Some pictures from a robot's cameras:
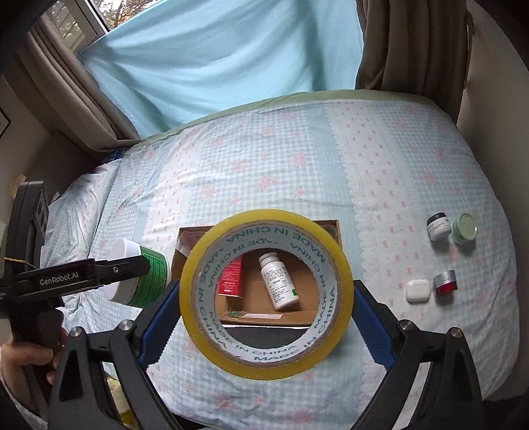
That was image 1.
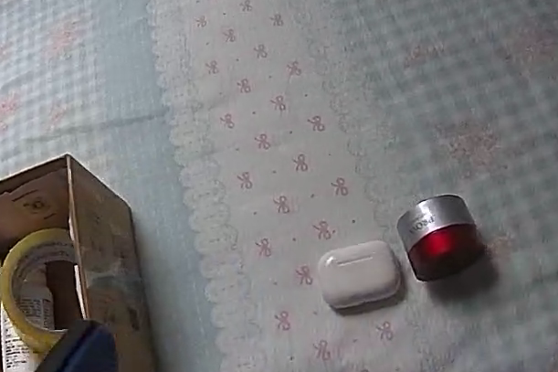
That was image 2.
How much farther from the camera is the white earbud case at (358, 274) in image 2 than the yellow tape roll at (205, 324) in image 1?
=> 31.0 centimetres
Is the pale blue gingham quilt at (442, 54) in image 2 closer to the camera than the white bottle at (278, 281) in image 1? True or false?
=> false
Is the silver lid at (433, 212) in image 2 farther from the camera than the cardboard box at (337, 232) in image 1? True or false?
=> true
